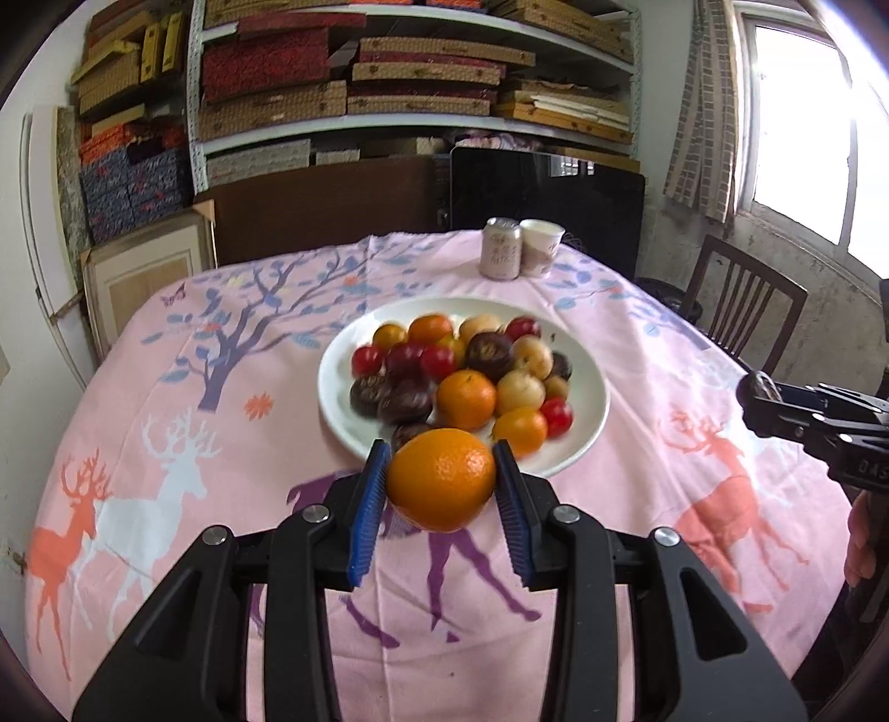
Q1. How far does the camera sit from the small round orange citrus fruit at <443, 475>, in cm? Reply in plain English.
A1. From where the picture was taken, the small round orange citrus fruit at <443, 475> is about 9.8 centimeters away.

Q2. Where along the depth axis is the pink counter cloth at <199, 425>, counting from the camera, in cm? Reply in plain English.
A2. Along the camera's viewing axis, the pink counter cloth at <199, 425> is 26.1 centimeters out.

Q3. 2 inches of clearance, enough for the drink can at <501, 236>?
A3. No.

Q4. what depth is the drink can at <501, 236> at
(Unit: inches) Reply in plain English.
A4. The drink can at <501, 236> has a depth from the camera of 19.2 inches.

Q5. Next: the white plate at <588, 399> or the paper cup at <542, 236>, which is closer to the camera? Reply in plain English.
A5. In the depth comparison of the white plate at <588, 399> and the paper cup at <542, 236>, the closer one is the white plate.

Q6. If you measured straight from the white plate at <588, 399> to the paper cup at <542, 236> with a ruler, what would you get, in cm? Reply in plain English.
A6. The Euclidean distance from the white plate at <588, 399> to the paper cup at <542, 236> measures 31.4 centimeters.

